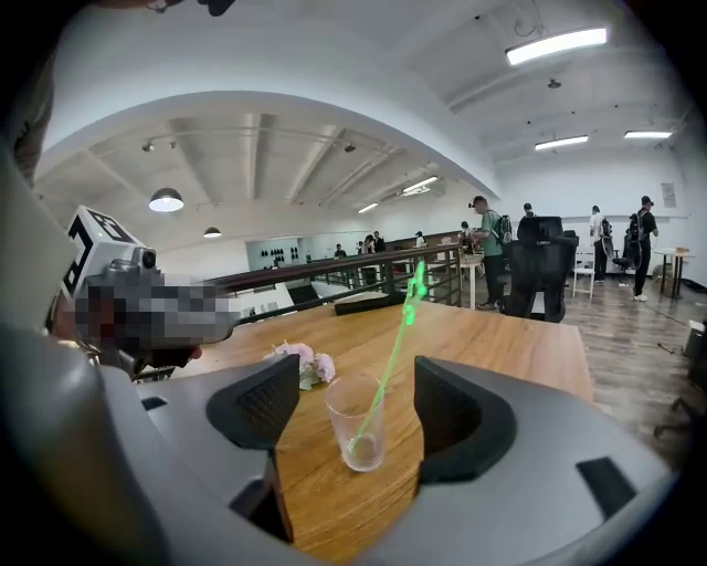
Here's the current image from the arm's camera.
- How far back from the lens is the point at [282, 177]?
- 4.31 m
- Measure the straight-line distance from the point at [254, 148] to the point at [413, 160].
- 3.75 m
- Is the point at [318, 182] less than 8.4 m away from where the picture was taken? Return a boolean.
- true
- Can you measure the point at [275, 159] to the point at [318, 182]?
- 1.62 m
